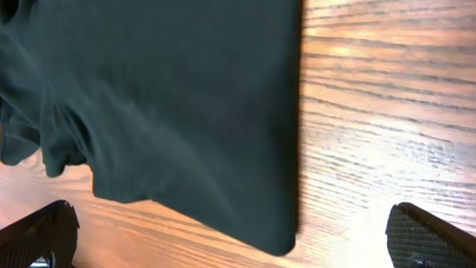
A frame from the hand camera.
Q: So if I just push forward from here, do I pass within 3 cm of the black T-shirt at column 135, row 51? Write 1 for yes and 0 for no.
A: 0
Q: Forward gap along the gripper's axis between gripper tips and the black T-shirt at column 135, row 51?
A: 15.7 cm
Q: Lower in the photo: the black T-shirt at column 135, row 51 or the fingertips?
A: the fingertips
